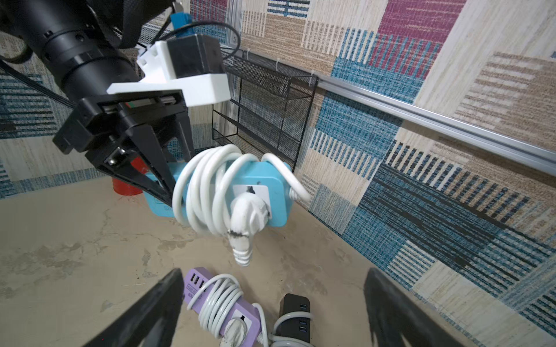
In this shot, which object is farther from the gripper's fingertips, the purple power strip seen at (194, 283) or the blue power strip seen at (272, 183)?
purple power strip
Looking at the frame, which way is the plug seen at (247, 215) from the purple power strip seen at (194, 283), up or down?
up
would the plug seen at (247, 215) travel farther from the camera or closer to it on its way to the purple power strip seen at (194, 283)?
farther
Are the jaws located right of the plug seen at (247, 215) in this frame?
yep
